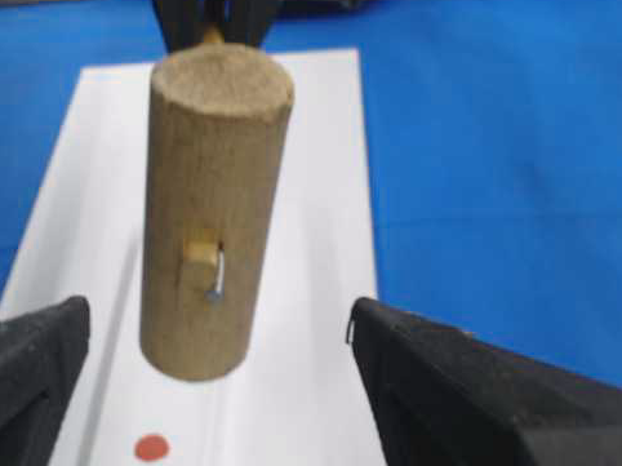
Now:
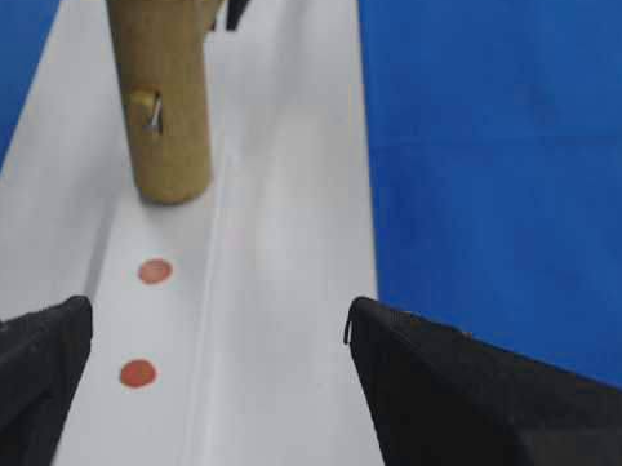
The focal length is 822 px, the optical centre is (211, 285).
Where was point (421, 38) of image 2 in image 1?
[422, 122]
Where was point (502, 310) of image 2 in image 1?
hidden
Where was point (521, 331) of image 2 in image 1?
hidden
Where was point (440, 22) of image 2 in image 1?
[441, 108]
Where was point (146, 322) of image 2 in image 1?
[160, 398]
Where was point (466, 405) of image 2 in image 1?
on the gripper
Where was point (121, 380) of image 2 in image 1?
[136, 454]
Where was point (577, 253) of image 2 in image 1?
[575, 330]
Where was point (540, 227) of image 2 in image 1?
[539, 305]
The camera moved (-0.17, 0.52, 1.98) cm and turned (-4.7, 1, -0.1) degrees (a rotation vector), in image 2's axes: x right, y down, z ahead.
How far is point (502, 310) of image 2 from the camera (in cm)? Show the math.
In image 1: hidden, so can't triangulate
Depth by eye ≈ 40.7 cm
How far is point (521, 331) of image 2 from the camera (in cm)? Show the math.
In image 1: hidden, so can't triangulate
Depth by eye ≈ 39.8 cm
